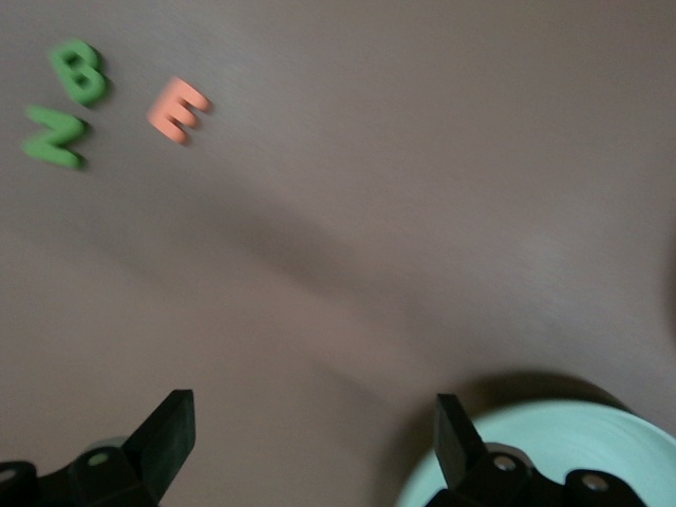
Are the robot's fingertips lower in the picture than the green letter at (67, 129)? Yes.
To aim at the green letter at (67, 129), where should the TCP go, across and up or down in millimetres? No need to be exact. 153 mm left; 132 mm up.
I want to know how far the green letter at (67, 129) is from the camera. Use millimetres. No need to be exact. 241 mm.
